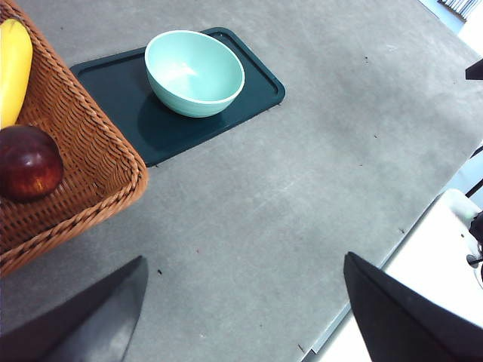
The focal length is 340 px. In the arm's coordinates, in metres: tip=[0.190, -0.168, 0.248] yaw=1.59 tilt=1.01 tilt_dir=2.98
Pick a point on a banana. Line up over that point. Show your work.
Banana: pixel (16, 44)
Spot straight below the gripper: below the image
Gap right in the image ≈ -0.194 m
Gap up in the image ≈ 0.253 m
Image right, in the arm's axes = (cos(yaw), sin(yaw)) = (cos(1.59), sin(1.59)) = (-0.019, 1.000)
Image up, in the arm's axes = (-sin(yaw), cos(yaw)) = (-1.000, -0.019)
Move = gap right * image right + gap up * image up = -0.194 * (-0.019, 1.000) + 0.253 * (-1.000, -0.019) = (-0.249, -0.199) m
Goal = tip + move = (0.190, -0.168) + (-0.249, -0.199) = (-0.059, -0.367) m
Distance to move = sqrt((-0.249)^2 + (-0.199)^2) = 0.319 m
Already lined up (within 0.02 m)? 0.319 >= 0.02, so no
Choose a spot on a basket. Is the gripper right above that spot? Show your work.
Basket: pixel (104, 180)
Spot straight below the gripper: below the image
Gap right in the image ≈ -0.095 m
Gap up in the image ≈ 0.154 m
Image right, in the arm's axes = (cos(yaw), sin(yaw)) = (cos(1.59), sin(1.59)) = (-0.019, 1.000)
Image up, in the arm's axes = (-sin(yaw), cos(yaw)) = (-1.000, -0.019)
Move = gap right * image right + gap up * image up = -0.095 * (-0.019, 1.000) + 0.154 * (-1.000, -0.019) = (-0.152, -0.098) m
Goal = tip + move = (0.190, -0.168) + (-0.152, -0.098) = (0.038, -0.266) m
Distance to move = sqrt((-0.152)^2 + (-0.098)^2) = 0.181 m
Lined up (within 0.02 m)? 0.181 >= 0.02, so no
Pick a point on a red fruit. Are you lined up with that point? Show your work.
Red fruit: pixel (31, 161)
Spot straight below the gripper: below the image
Gap right in the image ≈ -0.144 m
Gap up in the image ≈ 0.132 m
Image right, in the arm's axes = (cos(yaw), sin(yaw)) = (cos(1.59), sin(1.59)) = (-0.019, 1.000)
Image up, in the arm's axes = (-sin(yaw), cos(yaw)) = (-1.000, -0.019)
Move = gap right * image right + gap up * image up = -0.144 * (-0.019, 1.000) + 0.132 * (-1.000, -0.019) = (-0.129, -0.147) m
Goal = tip + move = (0.190, -0.168) + (-0.129, -0.147) = (0.061, -0.315) m
Distance to move = sqrt((-0.129)^2 + (-0.147)^2) = 0.196 m
Lined up (within 0.02 m)? 0.196 >= 0.02, so no
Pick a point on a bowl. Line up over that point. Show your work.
Bowl: pixel (195, 73)
Spot straight below the gripper: below the image
Gap right in the image ≈ -0.020 m
Gap up in the image ≈ 0.351 m
Image right, in the arm's axes = (cos(yaw), sin(yaw)) = (cos(1.59), sin(1.59)) = (-0.019, 1.000)
Image up, in the arm's axes = (-sin(yaw), cos(yaw)) = (-1.000, -0.019)
Move = gap right * image right + gap up * image up = -0.020 * (-0.019, 1.000) + 0.351 * (-1.000, -0.019) = (-0.351, -0.027) m
Goal = tip + move = (0.190, -0.168) + (-0.351, -0.027) = (-0.161, -0.195) m
Distance to move = sqrt((-0.351)^2 + (-0.027)^2) = 0.352 m
Already lined up (within 0.02 m)? 0.352 >= 0.02, so no
